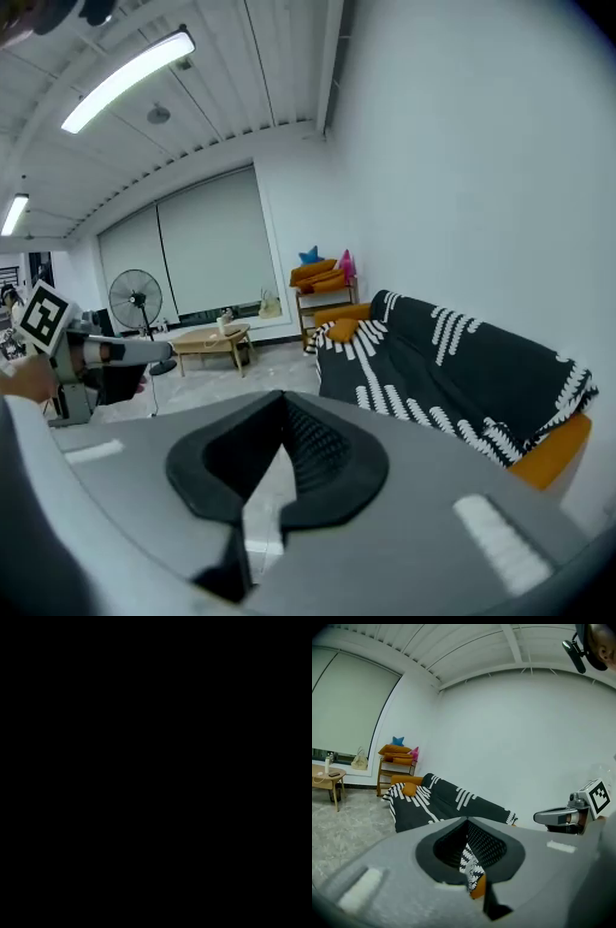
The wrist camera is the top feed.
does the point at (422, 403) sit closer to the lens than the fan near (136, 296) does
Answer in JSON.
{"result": true}
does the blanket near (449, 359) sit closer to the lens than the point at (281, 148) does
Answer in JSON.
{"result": true}
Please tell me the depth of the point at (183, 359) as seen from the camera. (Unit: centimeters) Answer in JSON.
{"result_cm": 228.5}
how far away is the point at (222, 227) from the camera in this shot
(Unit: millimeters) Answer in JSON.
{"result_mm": 2162}
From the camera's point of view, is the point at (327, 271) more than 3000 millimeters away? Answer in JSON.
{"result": false}
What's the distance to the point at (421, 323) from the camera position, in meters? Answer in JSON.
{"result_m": 0.987}
